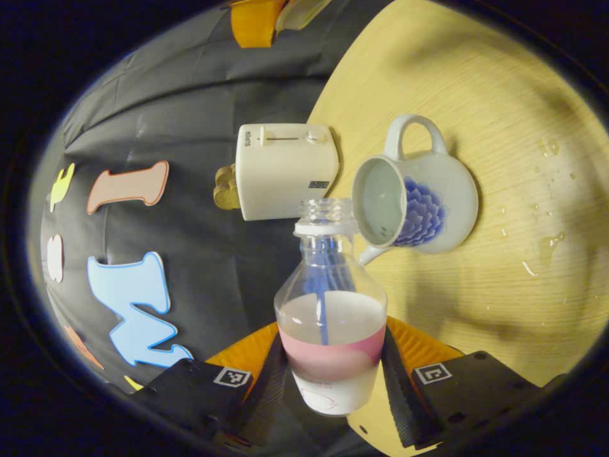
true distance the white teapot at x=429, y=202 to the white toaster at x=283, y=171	22.4 centimetres.
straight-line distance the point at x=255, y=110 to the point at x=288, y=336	68.1 centimetres.
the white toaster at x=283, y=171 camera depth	28.4 centimetres.
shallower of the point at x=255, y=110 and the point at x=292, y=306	The point at x=292, y=306.
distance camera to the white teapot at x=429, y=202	9.9 centimetres.
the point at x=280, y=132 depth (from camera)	28.3 centimetres.
